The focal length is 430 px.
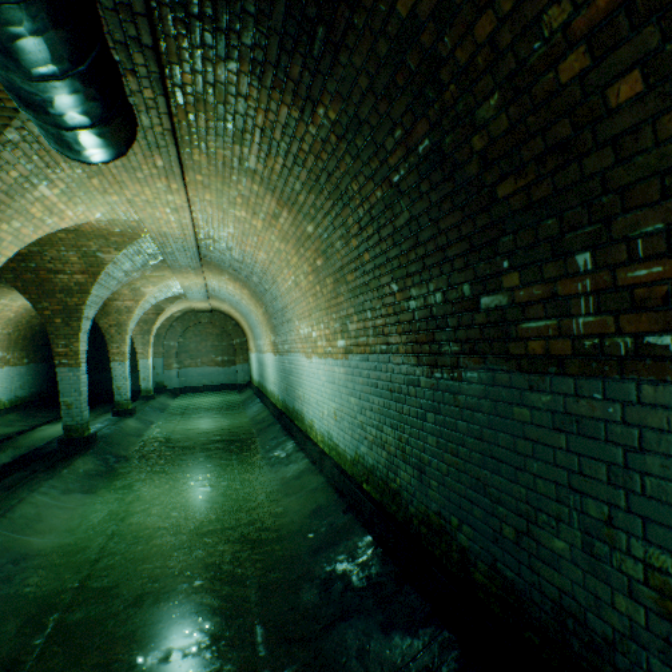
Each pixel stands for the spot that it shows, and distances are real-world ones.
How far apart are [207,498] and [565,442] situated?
6.58 metres

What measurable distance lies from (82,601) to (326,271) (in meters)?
4.51

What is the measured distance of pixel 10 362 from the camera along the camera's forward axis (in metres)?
17.9

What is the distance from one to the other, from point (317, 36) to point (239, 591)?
483 centimetres

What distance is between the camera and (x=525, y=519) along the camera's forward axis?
7.47 ft

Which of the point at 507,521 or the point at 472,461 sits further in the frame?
the point at 472,461

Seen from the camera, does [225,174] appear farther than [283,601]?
Yes

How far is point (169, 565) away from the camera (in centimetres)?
498

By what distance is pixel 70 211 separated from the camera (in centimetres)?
643

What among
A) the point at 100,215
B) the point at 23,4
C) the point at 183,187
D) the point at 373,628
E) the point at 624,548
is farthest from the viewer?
the point at 100,215

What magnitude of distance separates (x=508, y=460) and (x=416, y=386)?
1.24 metres

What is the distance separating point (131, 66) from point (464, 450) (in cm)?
388

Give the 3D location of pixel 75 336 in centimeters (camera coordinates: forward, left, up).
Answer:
(991, 575, -4)

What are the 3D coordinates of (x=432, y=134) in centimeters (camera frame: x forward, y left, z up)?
(258, -58, 118)

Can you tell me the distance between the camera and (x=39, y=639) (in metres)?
3.62

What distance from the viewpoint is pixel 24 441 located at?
13.7m

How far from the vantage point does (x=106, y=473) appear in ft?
28.0

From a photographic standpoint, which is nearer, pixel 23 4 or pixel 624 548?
pixel 624 548

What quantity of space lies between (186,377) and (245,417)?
37.6 feet

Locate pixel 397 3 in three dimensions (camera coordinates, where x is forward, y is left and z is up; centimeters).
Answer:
(222, -31, 164)

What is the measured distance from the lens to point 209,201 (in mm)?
6822

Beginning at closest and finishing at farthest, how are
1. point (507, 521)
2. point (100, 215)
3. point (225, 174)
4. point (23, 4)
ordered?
point (23, 4) → point (507, 521) → point (225, 174) → point (100, 215)

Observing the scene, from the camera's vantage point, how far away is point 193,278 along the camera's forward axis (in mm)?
13453
